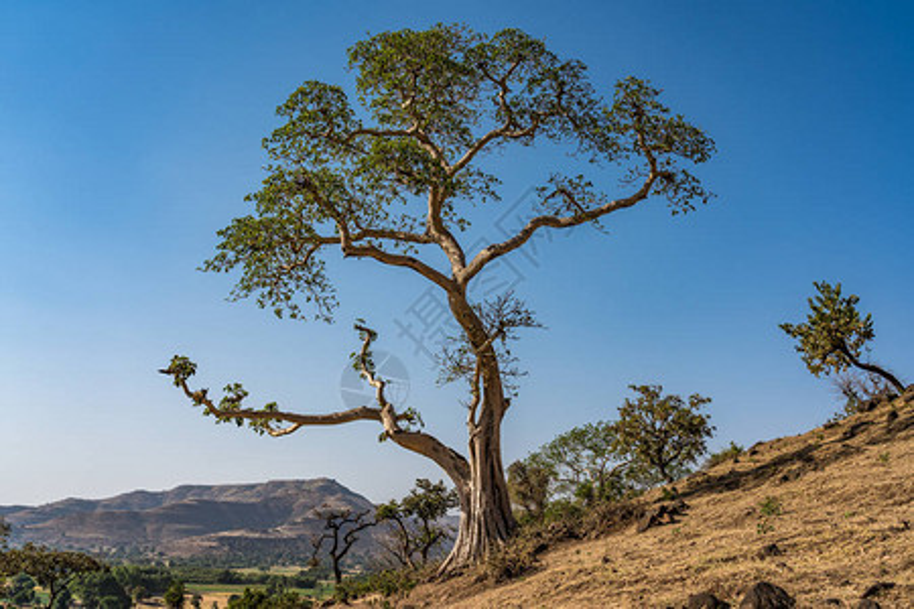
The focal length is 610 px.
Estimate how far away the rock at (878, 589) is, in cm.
569.5
